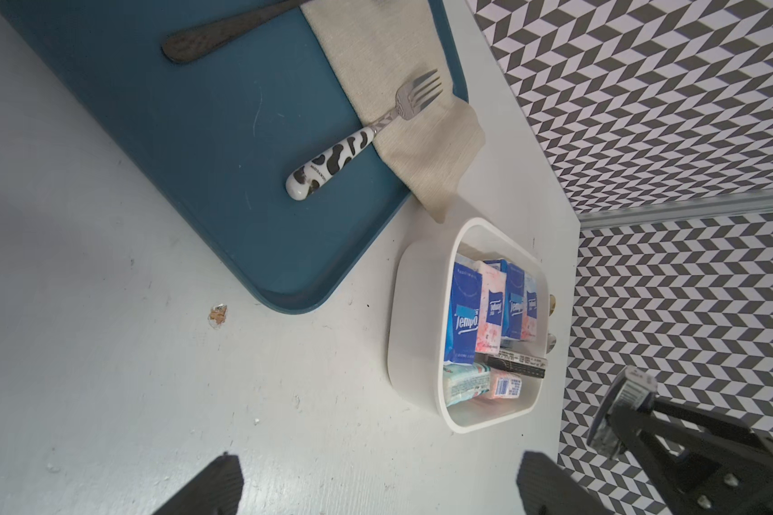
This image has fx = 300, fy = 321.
* **forward fingertip travel left to the blue tray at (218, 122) (centimetres):** 12.7
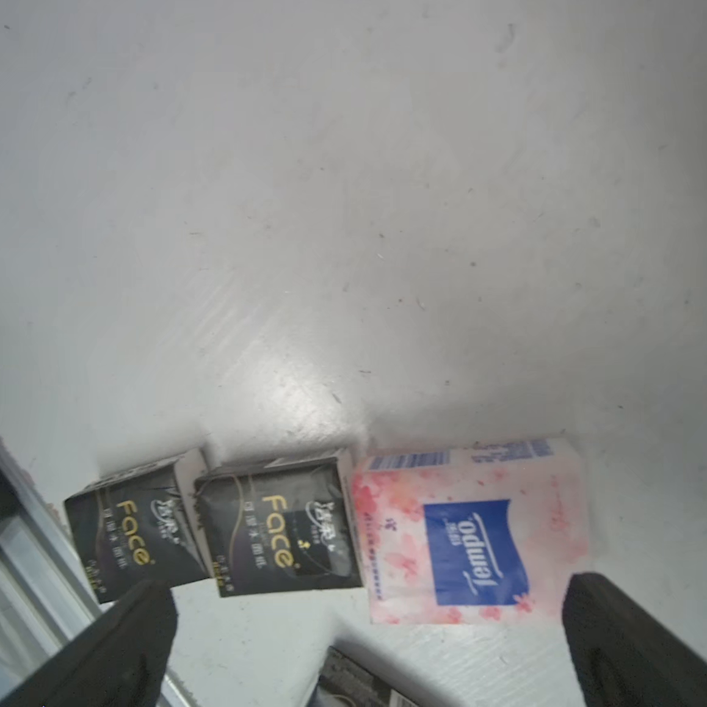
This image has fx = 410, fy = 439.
* **forward fingertip travel left to the box at (273, 512) (centimetres):** 4.8
